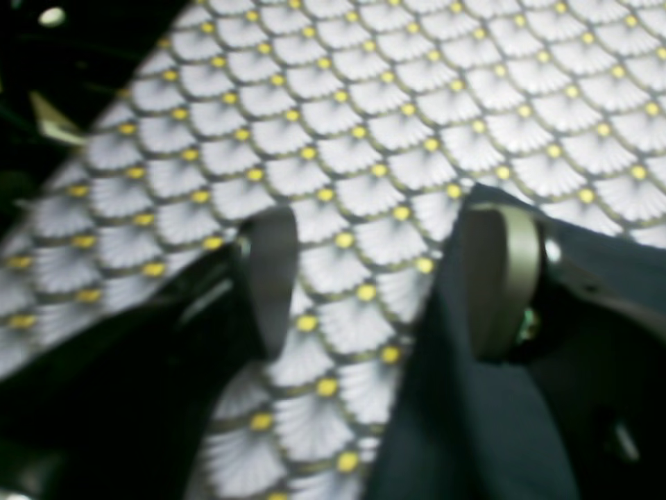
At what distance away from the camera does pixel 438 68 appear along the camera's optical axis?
0.679 feet

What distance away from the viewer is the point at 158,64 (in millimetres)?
242

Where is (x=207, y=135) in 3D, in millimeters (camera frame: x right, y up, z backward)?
(-66, 62, -215)

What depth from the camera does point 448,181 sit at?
0.582 feet

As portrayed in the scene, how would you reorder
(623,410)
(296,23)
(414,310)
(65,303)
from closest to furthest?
(623,410) < (414,310) < (65,303) < (296,23)

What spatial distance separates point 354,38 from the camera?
0.745 feet

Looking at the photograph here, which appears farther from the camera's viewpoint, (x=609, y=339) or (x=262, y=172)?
(x=262, y=172)

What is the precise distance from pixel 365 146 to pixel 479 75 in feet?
0.254

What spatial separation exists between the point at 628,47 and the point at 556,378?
217mm

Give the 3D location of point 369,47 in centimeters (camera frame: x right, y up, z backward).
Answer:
(2.2, 11.9, -22.2)

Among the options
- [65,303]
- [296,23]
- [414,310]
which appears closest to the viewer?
[414,310]

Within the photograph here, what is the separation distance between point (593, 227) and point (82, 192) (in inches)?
9.85

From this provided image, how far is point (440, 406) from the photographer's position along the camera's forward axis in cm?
13.9

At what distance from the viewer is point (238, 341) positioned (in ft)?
0.299

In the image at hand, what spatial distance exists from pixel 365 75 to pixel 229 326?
177mm

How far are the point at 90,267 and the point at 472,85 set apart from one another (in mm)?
212

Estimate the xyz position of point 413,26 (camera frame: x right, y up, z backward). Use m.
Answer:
(0.049, 0.135, -0.223)

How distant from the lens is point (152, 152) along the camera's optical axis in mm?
215

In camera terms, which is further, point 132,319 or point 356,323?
point 356,323

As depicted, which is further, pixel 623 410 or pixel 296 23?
pixel 296 23

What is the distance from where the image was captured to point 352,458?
0.137m

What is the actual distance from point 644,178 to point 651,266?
46mm

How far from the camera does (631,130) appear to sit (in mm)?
171
